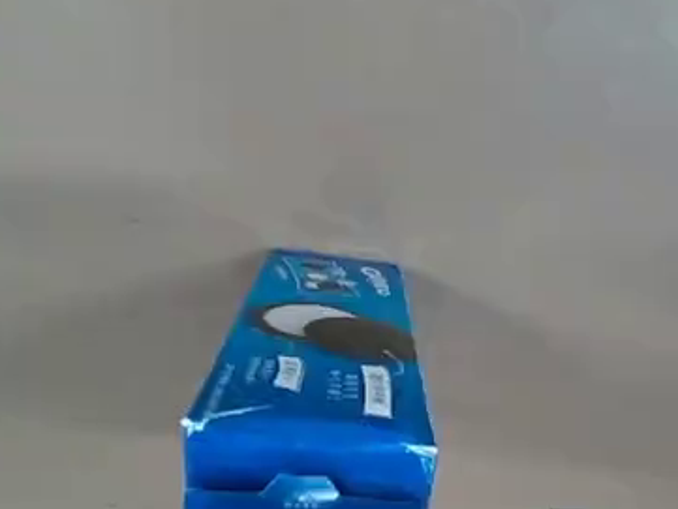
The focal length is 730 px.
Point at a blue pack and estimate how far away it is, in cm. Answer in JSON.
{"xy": [310, 449], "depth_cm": 17.0}
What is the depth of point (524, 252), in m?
0.340
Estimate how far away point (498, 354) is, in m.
0.351
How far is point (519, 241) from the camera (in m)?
0.339
